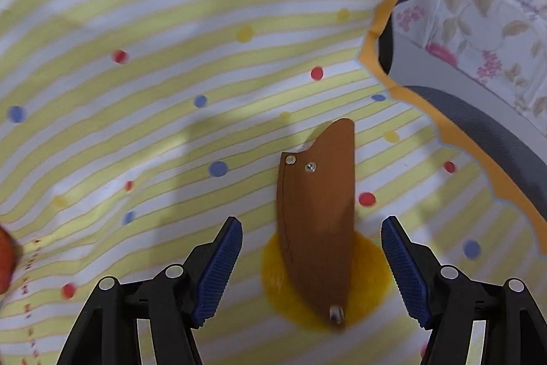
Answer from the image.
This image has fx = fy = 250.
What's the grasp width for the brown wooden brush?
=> 0.049 m
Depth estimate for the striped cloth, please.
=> 0.141 m
